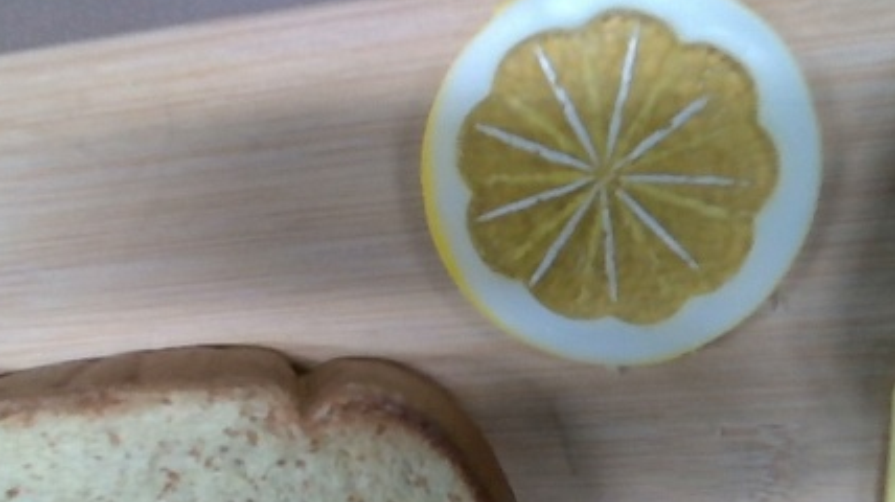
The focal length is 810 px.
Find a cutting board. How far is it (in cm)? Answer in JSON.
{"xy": [195, 185], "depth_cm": 13.4}
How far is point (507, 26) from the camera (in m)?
0.116
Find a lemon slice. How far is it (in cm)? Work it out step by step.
Position in the image: (622, 147)
Opposite edges: (446, 78), (796, 253)
Span in pixels = sqrt((796 - 446)**2 + (253 - 78)**2) = 391 px
Physical span ~ 5.9 cm
Distance = focal length * physical span / span in pixels = 810 * 5.9 / 391 = 12.2 cm
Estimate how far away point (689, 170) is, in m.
0.119
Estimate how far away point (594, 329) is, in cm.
13.0
